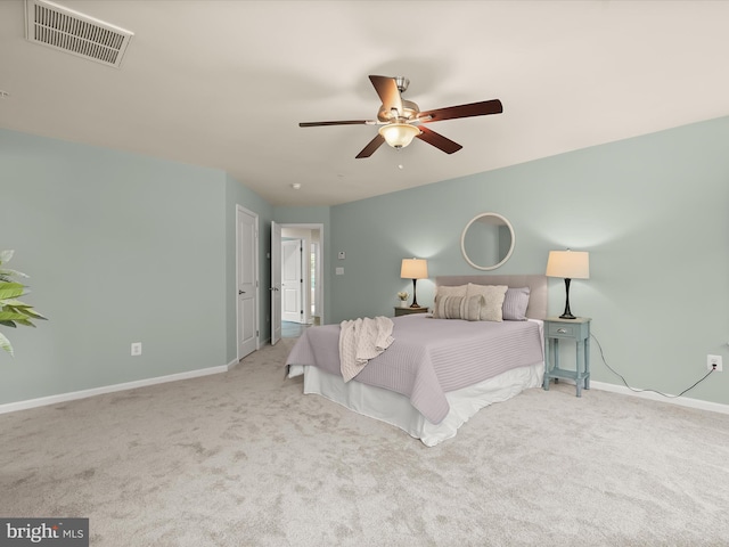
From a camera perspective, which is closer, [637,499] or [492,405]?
[637,499]

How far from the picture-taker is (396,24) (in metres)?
1.81

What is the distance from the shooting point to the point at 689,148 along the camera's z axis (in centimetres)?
310

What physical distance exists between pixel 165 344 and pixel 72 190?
168 cm

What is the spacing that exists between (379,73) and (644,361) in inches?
129

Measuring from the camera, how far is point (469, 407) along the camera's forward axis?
2.85 metres

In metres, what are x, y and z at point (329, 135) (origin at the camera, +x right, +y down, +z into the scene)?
(-0.30, -1.19, 3.24)

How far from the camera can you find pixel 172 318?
3.99 meters

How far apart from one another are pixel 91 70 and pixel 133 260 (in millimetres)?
1986

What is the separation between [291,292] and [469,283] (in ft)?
17.3

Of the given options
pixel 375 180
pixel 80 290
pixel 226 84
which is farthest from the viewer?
pixel 375 180

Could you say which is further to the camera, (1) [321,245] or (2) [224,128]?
(1) [321,245]

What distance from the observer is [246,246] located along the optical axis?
5133 mm

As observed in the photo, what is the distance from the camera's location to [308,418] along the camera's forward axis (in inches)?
112

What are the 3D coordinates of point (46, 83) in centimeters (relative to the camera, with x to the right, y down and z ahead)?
(-200, -119, 238)

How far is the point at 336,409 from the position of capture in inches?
120

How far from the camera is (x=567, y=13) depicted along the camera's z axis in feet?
5.77

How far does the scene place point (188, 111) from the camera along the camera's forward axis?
9.07 ft

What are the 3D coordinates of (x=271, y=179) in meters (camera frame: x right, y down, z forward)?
(-1.16, -1.17, 4.70)

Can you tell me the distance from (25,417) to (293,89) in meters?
3.20

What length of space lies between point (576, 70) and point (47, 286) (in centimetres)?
435

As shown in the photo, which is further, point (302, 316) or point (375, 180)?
point (302, 316)

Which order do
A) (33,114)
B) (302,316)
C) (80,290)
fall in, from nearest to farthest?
(33,114) < (80,290) < (302,316)
